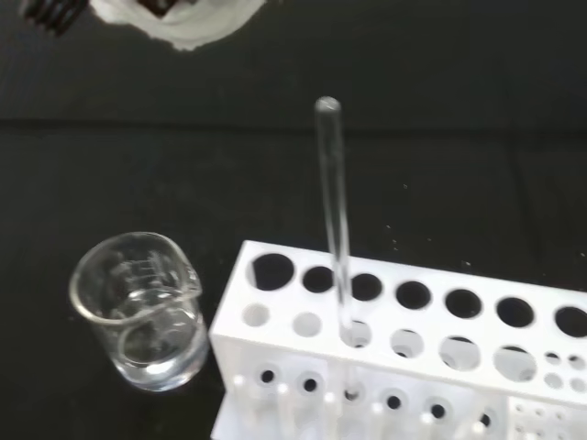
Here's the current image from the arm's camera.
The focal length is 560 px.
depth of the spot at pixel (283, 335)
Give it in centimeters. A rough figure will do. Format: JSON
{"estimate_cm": 32}
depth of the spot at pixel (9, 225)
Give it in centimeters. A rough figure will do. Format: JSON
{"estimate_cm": 50}
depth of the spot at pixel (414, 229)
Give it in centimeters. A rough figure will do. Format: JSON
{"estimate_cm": 47}
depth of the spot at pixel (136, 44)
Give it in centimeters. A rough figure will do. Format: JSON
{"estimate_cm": 68}
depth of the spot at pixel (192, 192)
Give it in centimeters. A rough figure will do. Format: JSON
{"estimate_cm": 51}
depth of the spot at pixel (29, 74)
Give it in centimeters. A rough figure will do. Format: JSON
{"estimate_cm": 64}
